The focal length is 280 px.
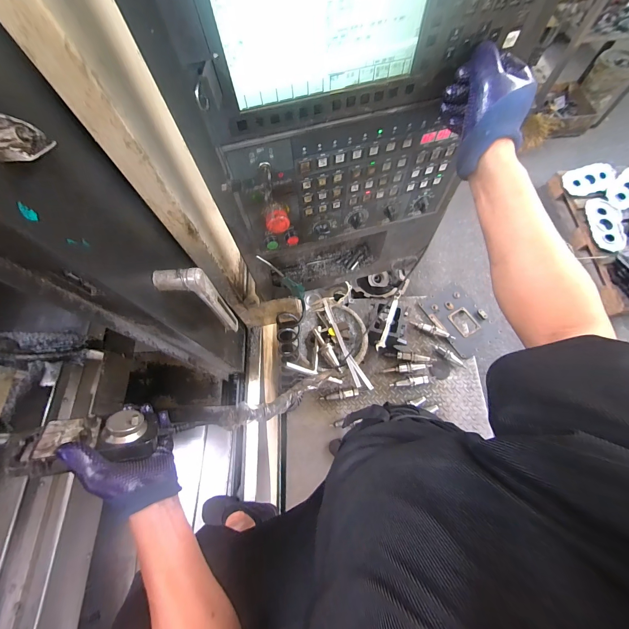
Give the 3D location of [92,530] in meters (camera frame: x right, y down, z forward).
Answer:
(-0.704, 0.683, 0.880)

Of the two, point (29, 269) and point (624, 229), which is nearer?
point (29, 269)

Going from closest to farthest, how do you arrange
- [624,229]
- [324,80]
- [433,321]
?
[324,80] < [433,321] < [624,229]

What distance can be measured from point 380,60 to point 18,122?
1.200 ft

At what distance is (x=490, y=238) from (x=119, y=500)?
1.888 ft

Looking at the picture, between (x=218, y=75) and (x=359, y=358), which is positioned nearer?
(x=218, y=75)

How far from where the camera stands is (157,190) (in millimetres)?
424

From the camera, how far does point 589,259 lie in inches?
65.49

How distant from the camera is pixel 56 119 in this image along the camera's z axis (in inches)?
12.35

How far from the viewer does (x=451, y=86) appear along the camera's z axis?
0.351 m

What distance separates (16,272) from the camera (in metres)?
0.319

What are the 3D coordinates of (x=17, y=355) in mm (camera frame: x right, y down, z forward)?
(-799, 109, 746)

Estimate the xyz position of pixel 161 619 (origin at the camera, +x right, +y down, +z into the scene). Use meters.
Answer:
(-0.175, 0.350, 0.318)

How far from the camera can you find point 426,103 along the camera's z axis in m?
0.372

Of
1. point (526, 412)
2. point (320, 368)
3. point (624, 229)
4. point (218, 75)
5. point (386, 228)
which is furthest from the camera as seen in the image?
point (624, 229)

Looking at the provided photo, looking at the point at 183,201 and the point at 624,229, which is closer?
the point at 183,201

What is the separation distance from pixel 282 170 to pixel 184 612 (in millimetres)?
577

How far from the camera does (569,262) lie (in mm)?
317

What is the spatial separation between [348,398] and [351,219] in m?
0.990

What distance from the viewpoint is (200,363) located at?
767 mm

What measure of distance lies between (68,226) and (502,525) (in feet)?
1.650

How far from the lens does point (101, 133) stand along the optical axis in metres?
0.341

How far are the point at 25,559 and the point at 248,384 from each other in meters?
0.715
